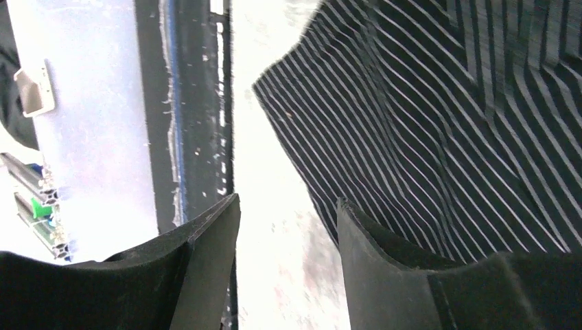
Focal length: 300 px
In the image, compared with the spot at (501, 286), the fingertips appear higher.
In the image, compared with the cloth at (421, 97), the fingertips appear lower.
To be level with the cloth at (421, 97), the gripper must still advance 1.4 inches.
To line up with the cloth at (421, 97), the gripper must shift right.
